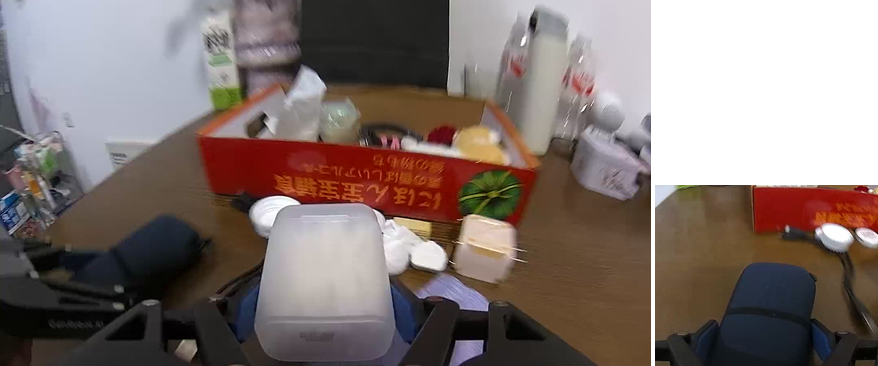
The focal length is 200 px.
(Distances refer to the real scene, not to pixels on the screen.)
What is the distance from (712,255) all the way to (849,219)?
0.666 feet

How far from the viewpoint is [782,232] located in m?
0.285

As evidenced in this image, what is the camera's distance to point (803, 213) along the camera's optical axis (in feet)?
0.871

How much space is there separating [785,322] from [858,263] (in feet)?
0.522

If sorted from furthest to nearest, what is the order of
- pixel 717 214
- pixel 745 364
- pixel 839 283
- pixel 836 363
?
pixel 717 214, pixel 839 283, pixel 745 364, pixel 836 363

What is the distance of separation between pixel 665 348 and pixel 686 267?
15.8cm

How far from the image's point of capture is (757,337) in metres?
0.116

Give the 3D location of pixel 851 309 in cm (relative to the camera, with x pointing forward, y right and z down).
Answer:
(18.0, 8.2, 3.3)

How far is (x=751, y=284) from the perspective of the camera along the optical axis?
0.471 ft

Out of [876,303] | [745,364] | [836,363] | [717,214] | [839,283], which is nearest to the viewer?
[836,363]

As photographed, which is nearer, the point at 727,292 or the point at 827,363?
the point at 827,363

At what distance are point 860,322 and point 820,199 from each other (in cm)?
16.9

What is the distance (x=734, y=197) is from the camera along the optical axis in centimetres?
41.0

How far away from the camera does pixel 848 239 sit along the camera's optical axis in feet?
0.767

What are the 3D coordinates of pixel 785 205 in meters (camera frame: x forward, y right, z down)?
(0.256, 0.025, -0.092)

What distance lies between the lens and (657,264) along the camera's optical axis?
0.766 feet

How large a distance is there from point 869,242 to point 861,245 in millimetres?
12

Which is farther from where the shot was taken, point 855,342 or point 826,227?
point 826,227

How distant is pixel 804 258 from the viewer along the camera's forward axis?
0.790 ft

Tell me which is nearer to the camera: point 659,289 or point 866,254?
point 659,289

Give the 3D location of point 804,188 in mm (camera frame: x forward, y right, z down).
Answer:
(240, 49, -111)

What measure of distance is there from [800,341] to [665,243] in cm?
24.9

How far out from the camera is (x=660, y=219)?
13.52 inches
